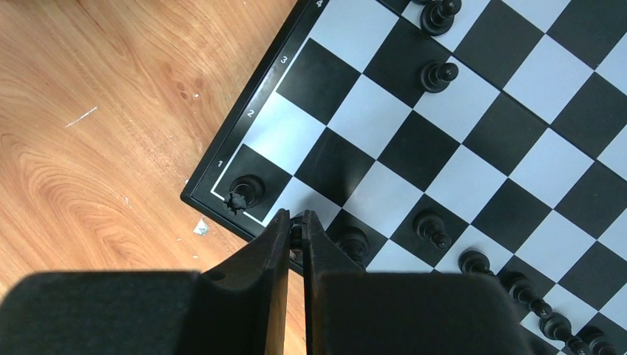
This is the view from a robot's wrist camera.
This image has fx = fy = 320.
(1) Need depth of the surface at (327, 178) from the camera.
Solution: 0.170 m
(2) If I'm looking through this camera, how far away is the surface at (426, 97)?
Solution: 0.161 m
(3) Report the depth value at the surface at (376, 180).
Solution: 0.170 m
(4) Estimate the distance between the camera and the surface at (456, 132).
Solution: 0.164 m
